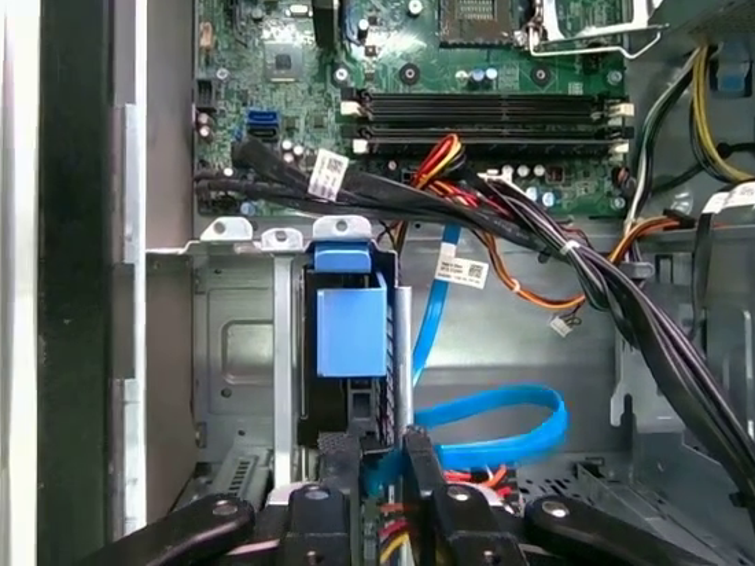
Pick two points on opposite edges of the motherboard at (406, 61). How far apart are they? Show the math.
Real size ~ 24.2 cm
Edge pixels: (196, 61), (622, 61)
Size in pixels = 622 - 196 = 426 px
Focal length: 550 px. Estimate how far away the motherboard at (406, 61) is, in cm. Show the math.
Distance = focal length * real size / size in pixels = 550 * 24.2 / 426 = 31.2 cm
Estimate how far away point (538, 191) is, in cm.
30.4
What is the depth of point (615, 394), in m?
0.262
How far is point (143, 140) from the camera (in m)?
0.153
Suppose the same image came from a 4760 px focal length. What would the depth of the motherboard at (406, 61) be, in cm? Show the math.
Distance = focal length * real size / size in pixels = 4760 * 24.2 / 426 = 270.4 cm
